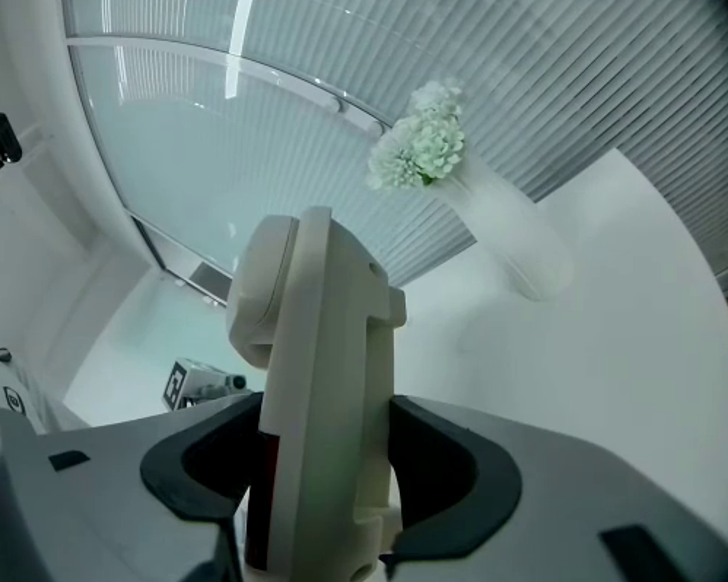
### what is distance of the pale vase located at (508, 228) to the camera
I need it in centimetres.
21.1 centimetres

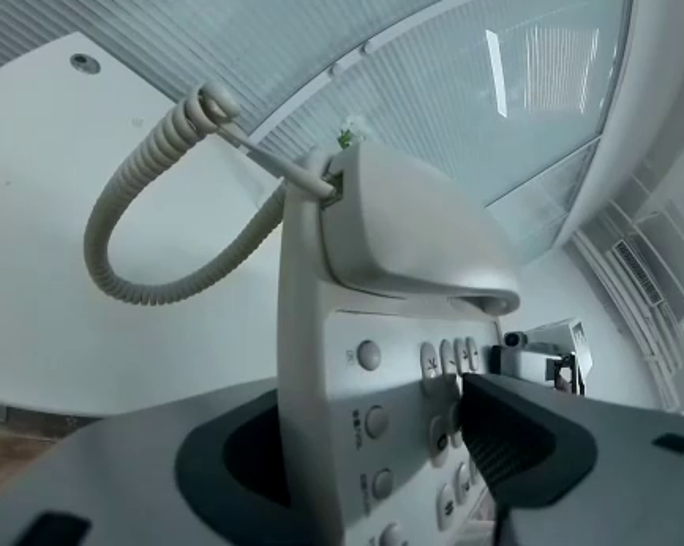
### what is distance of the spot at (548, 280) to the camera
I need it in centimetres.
249.4 centimetres

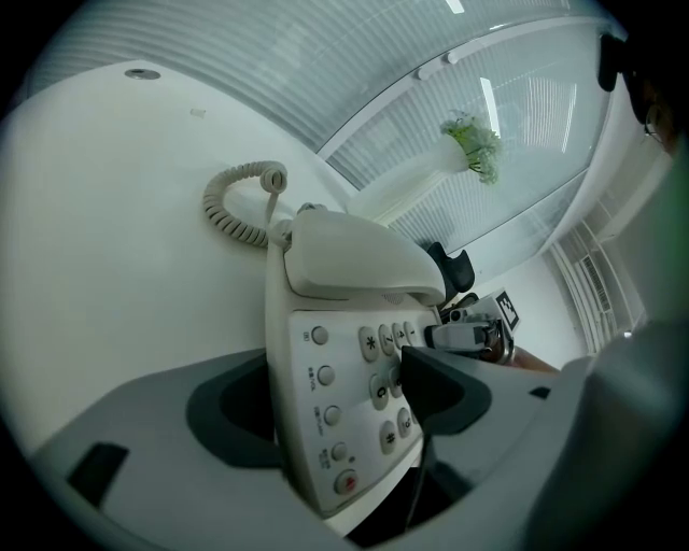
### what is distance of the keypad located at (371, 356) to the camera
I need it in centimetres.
10.6 centimetres

